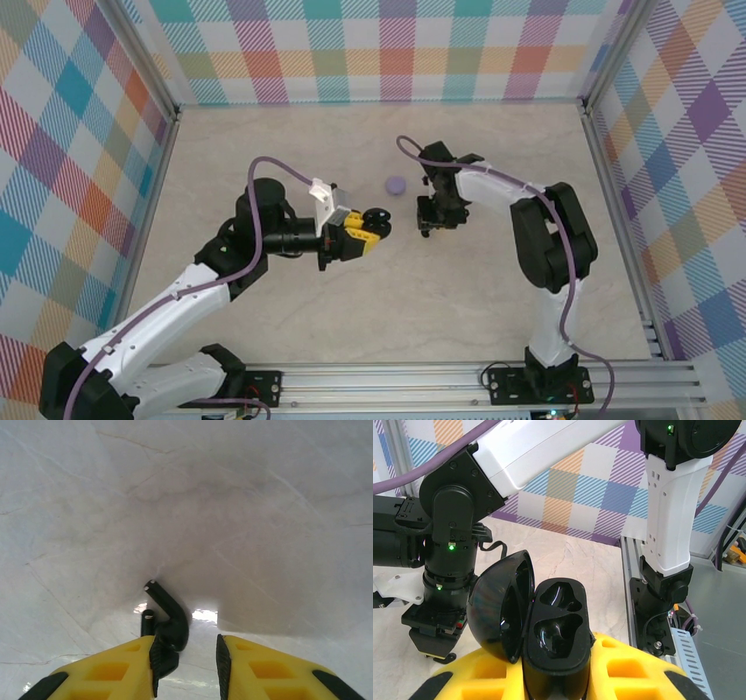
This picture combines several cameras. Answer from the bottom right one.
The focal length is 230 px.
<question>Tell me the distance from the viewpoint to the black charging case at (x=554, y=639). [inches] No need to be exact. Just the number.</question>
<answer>3</answer>
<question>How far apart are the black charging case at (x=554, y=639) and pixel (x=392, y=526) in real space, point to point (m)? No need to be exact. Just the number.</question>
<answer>0.22</answer>
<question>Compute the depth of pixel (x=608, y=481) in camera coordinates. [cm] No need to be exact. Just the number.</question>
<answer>67</answer>
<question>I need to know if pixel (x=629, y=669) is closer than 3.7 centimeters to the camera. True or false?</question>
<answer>False</answer>
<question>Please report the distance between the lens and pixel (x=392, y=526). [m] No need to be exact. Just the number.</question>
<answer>0.22</answer>
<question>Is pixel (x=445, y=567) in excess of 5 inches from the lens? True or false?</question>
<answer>True</answer>
